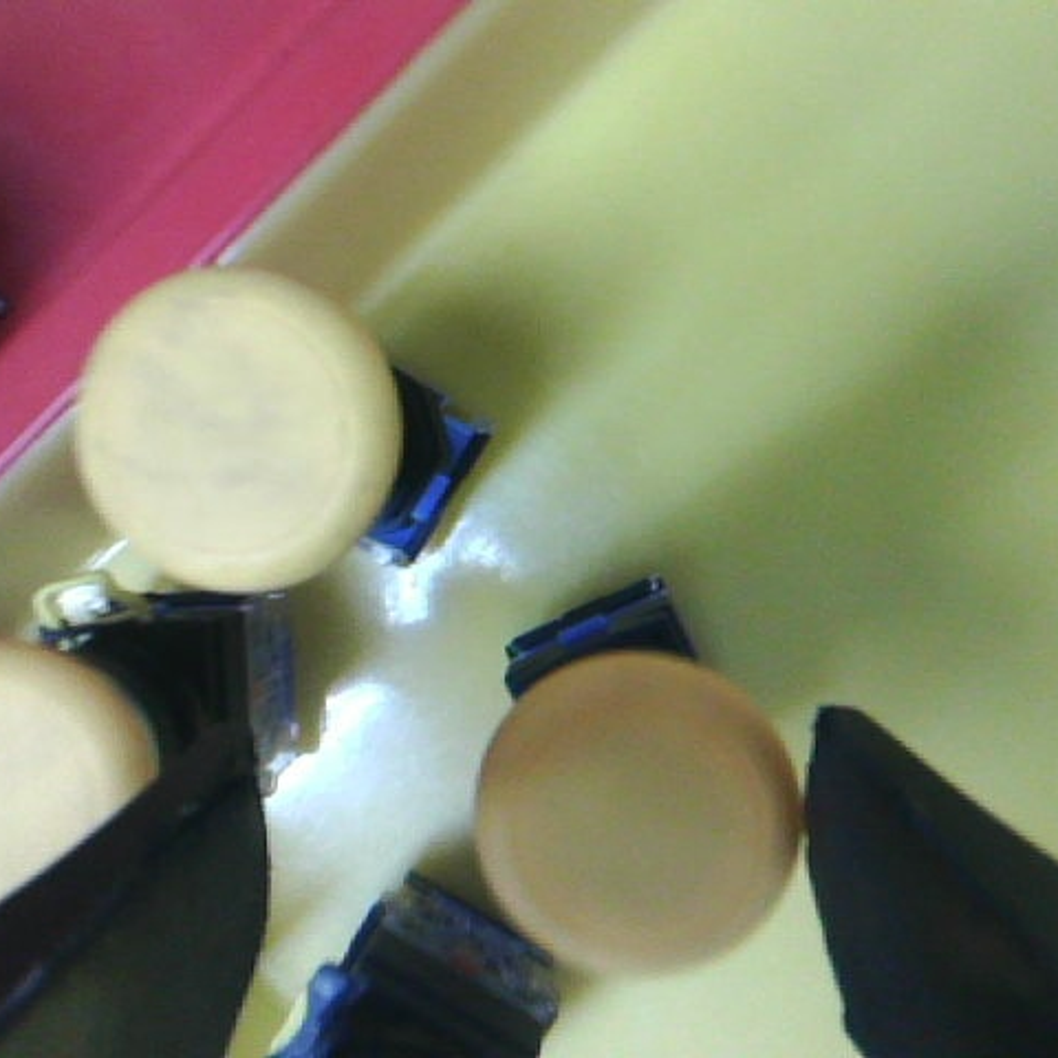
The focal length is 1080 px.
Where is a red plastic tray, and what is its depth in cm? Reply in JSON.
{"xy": [78, 148], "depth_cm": 20.2}
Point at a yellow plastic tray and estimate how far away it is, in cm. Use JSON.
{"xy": [836, 307], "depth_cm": 19.4}
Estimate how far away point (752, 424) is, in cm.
19.6
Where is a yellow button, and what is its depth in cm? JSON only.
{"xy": [640, 792], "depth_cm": 12.7}
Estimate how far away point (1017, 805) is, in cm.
19.5
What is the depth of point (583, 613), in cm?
19.7
